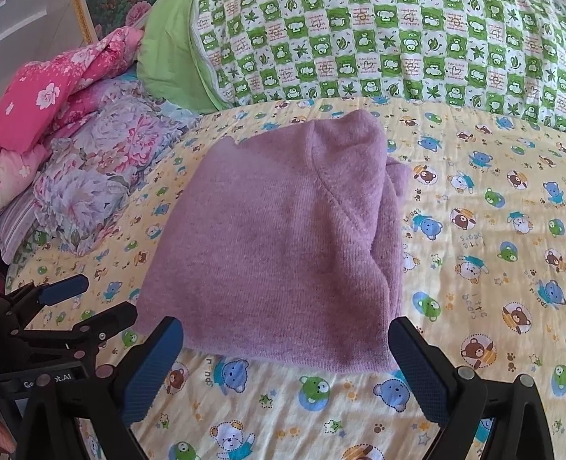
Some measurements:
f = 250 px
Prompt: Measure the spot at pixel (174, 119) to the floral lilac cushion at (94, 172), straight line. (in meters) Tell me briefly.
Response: Looks like 0.267 m.

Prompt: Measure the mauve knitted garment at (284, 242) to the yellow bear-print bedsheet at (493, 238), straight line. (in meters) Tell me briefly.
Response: Looks like 0.223 m.

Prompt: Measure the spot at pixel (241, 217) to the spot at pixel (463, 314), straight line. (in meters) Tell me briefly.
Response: Looks like 0.213 m.

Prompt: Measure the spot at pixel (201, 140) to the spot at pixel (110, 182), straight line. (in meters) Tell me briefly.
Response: Looks like 0.223 m.

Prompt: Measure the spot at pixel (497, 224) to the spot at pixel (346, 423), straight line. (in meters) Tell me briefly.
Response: Looks like 0.252 m.

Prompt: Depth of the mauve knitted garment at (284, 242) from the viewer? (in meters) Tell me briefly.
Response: The mauve knitted garment at (284, 242) sits about 0.193 m away.

